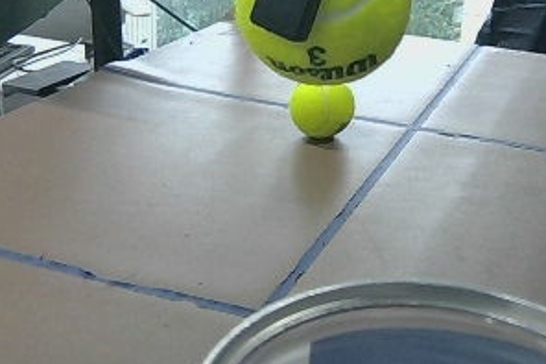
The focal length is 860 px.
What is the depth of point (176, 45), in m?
1.213
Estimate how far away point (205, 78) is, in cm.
107.9
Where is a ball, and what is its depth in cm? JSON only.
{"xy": [321, 108], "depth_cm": 87.0}
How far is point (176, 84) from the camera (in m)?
1.048
